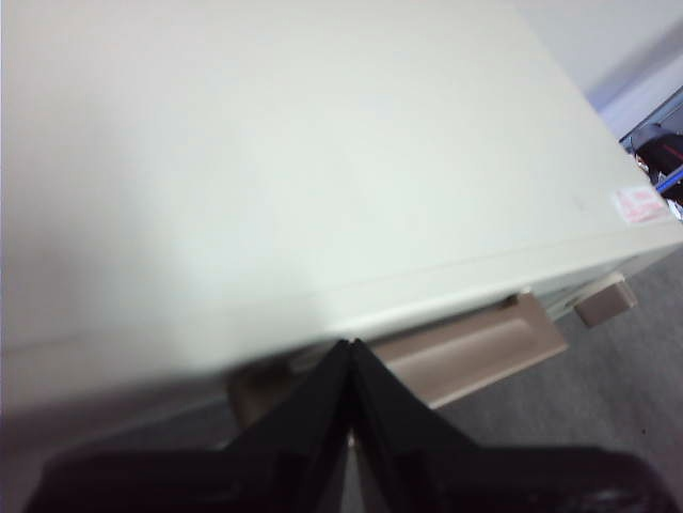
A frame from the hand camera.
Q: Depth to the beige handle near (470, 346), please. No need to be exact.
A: 17 cm.
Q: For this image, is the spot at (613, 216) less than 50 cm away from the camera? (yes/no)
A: Yes.
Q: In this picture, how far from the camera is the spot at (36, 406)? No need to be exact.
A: 10 cm.
